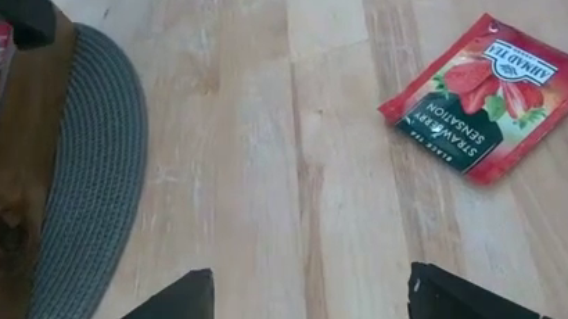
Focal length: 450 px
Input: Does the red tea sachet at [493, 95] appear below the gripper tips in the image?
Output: No.
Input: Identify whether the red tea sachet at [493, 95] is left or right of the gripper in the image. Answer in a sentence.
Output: To center on the red tea sachet at [493, 95], the arm must translate right.
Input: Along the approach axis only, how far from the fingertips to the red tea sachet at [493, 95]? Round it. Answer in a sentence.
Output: To be level with the red tea sachet at [493, 95], the gripper must still advance 11 cm.
